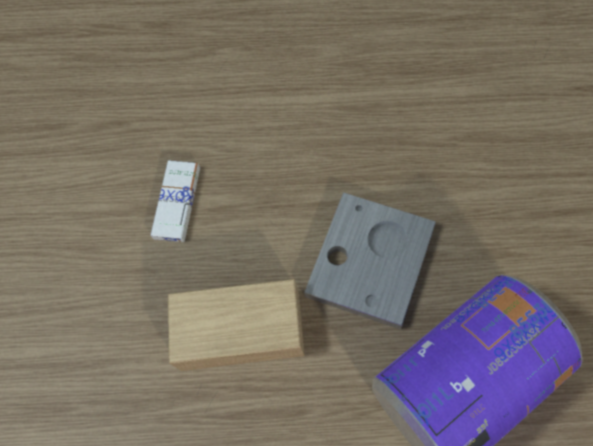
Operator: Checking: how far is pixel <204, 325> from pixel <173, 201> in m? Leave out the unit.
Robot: 0.10
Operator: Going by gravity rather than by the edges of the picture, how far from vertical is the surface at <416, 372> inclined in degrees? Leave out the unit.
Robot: 55
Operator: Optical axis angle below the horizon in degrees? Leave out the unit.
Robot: 67
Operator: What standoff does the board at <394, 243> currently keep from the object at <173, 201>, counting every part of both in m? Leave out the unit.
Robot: 0.10
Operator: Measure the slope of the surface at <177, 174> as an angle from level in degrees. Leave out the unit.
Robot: 0
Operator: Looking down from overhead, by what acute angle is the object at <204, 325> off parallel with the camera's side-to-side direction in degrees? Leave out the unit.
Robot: 5
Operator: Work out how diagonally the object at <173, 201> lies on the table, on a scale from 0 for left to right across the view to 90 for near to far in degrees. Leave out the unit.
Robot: 82
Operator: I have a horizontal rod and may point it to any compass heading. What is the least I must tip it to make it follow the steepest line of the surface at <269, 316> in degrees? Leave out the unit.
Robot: 0
